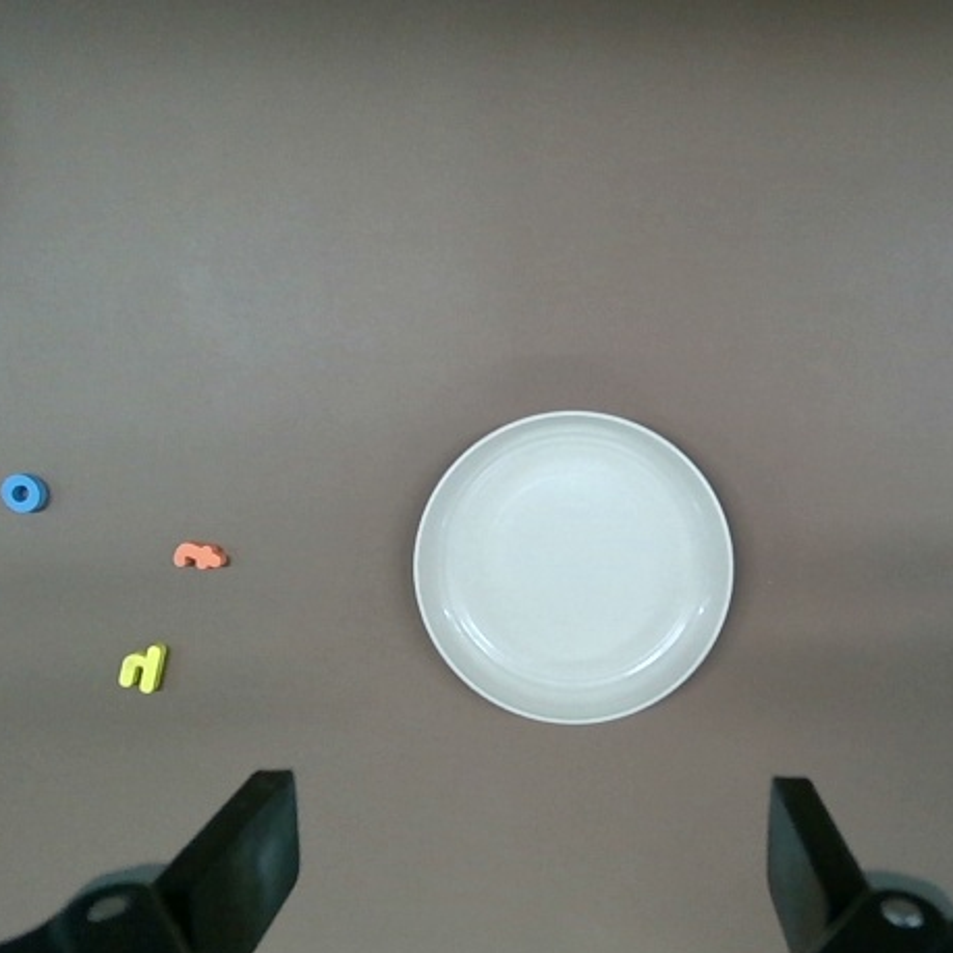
Would a 84mm slot accommodate the beige plate at <572, 567> widthwise?
Answer: No.
how far away is the beige plate at <572, 567> from the camera in this shot
Give it in millimeters. Roughly is fine.
Answer: Around 520mm.
